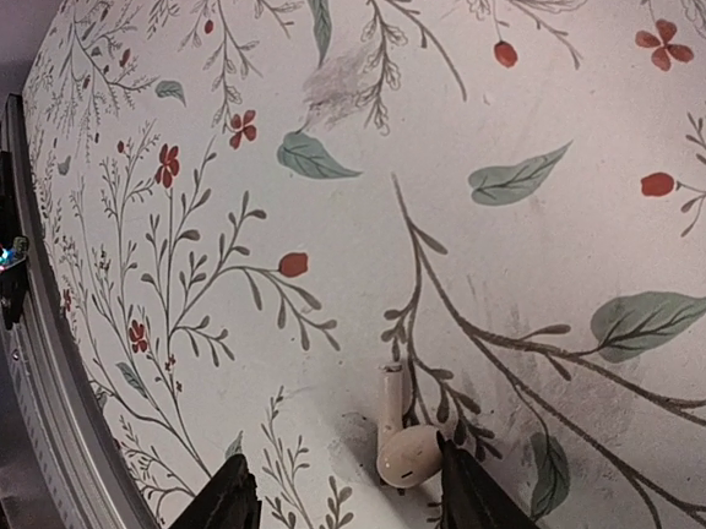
**Question:** Which one is more in the foreground, the spot at pixel <329, 16> or the spot at pixel <581, 239>?
**Answer:** the spot at pixel <581, 239>

**Question:** how far away is the spot at pixel <120, 257> from the camera in this shot
**Answer:** 18 centimetres

**Question:** Tell me how far into the scene the spot at pixel <484, 284> sits, measured from the camera.
**Answer:** 10 centimetres

